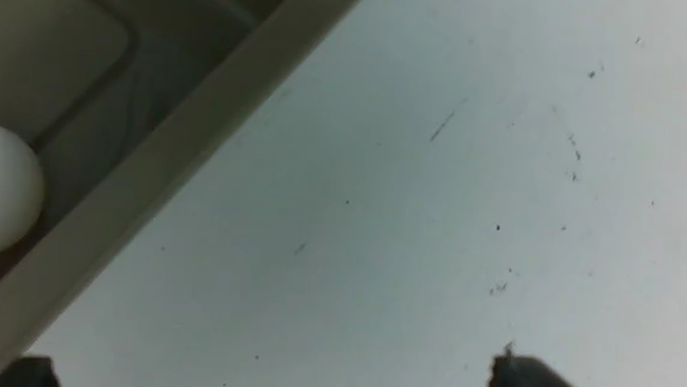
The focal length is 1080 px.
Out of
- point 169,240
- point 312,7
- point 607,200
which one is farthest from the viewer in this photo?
point 607,200

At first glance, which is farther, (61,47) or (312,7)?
(61,47)

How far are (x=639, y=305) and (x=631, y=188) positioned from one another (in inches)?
1.75

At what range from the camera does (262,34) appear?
0.283 meters

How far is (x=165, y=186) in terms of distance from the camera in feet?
0.834

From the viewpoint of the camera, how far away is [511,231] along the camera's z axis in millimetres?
375

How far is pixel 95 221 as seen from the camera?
24.9 cm

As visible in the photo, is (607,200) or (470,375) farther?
(607,200)

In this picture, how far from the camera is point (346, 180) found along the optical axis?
0.370m

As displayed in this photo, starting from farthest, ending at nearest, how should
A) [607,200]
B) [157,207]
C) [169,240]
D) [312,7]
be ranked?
[607,200]
[169,240]
[312,7]
[157,207]

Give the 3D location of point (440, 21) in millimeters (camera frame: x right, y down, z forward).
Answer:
(36, -65, 408)

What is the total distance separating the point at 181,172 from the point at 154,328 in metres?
0.092

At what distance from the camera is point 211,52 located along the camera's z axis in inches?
15.17

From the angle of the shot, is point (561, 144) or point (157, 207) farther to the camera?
point (561, 144)

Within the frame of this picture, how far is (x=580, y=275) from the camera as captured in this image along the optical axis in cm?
37.3

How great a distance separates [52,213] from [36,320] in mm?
117

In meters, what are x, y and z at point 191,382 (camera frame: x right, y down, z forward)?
(-0.046, 0.058, 0.329)

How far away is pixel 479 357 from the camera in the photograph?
352mm

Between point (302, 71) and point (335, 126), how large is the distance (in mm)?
25

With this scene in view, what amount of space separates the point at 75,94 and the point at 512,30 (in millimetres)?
165

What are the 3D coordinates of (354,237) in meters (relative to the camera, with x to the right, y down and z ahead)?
(0.004, 0.015, 0.362)

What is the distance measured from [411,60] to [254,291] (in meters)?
0.109

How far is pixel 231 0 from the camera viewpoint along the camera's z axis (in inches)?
15.67
